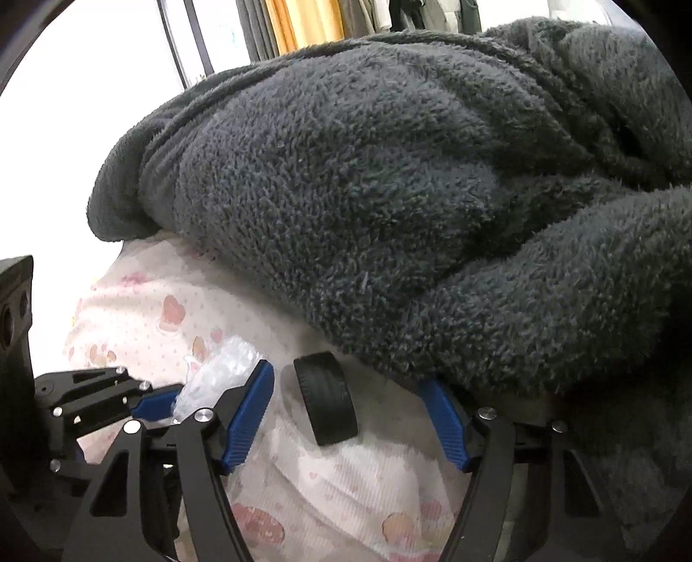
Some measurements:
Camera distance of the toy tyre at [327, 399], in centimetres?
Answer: From the lens, the toy tyre at [327, 399] is about 11.0cm away.
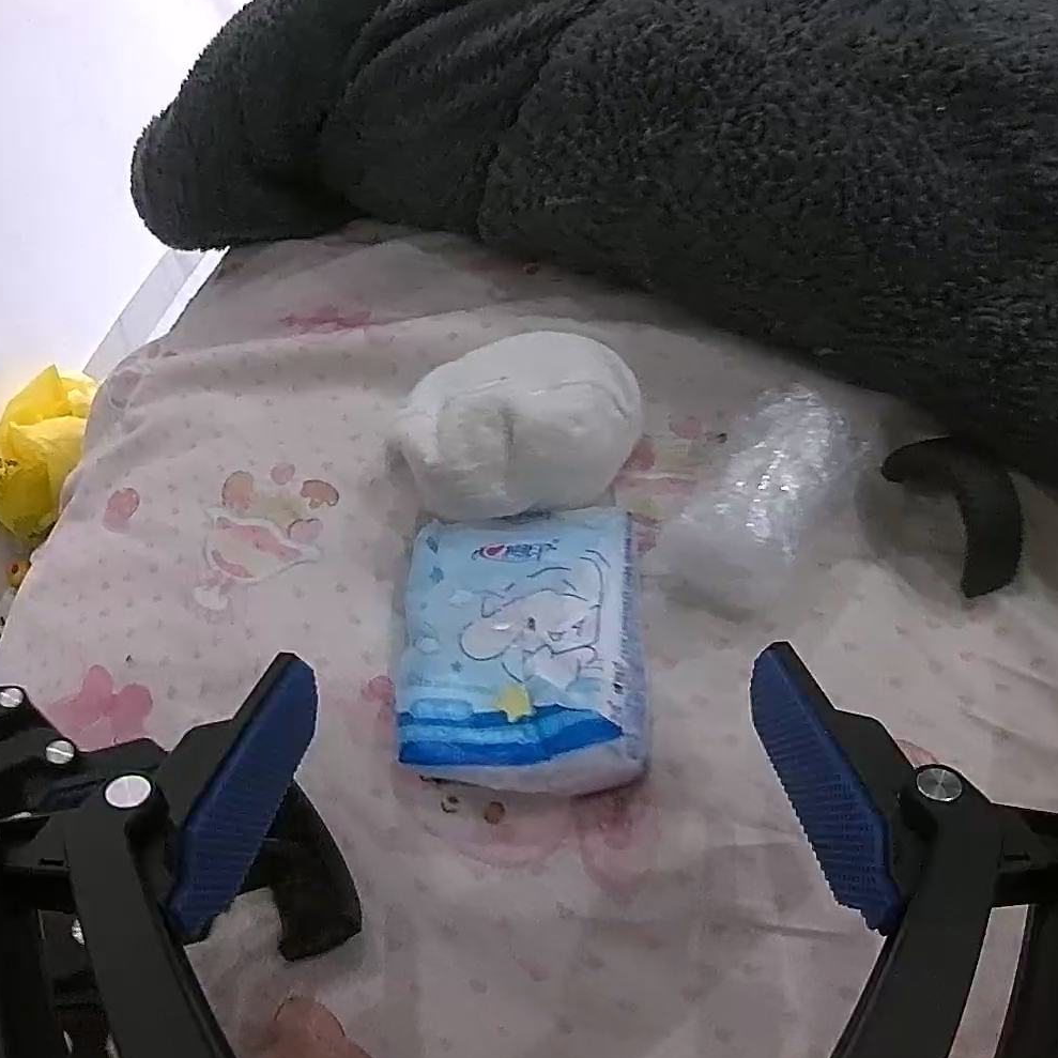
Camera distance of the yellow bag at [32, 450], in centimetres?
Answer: From the lens, the yellow bag at [32, 450] is about 86.1cm away.
